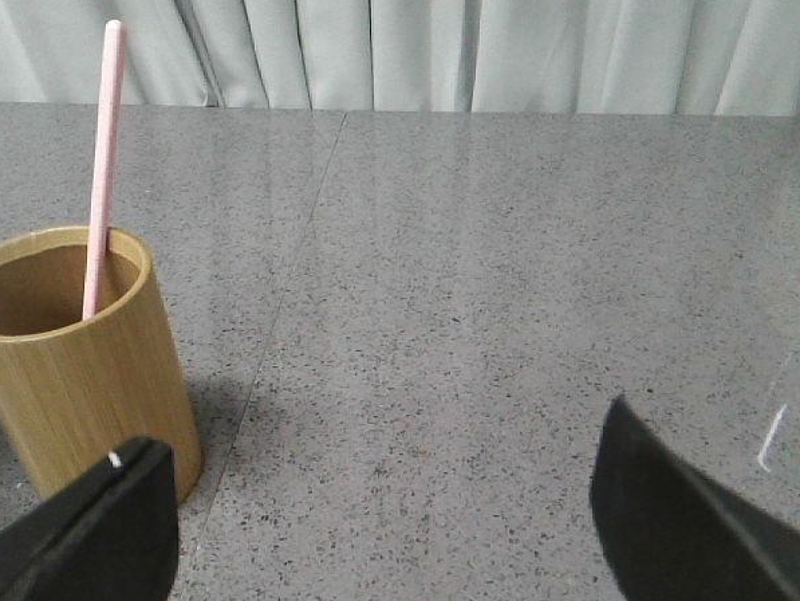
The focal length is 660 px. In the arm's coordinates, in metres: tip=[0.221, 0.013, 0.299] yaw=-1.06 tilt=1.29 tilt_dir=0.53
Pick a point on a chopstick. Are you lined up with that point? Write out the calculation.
Chopstick: at (101, 168)
Where the gripper would land, going straight down: below the image
Offset right in the image ≈ -0.122 m
Offset up in the image ≈ 0.192 m
Image right, in the arm's axes = (cos(yaw), sin(yaw)) = (cos(-1.06), sin(-1.06)) = (0.489, -0.872)
Image up, in the arm's axes = (-sin(yaw), cos(yaw)) = (0.872, 0.489)
Move = offset right × image right + offset up × image up = -0.122 × (0.489, -0.872) + 0.192 × (0.872, 0.489) = (0.108, 0.200) m
Target = tip + move = (0.221, 0.013) + (0.108, 0.200) = (0.329, 0.213) m
Distance to move = √(0.108² + 0.200²) = 0.227 m
Lined up (within 0.02 m)? 0.227 ≥ 0.02, so no
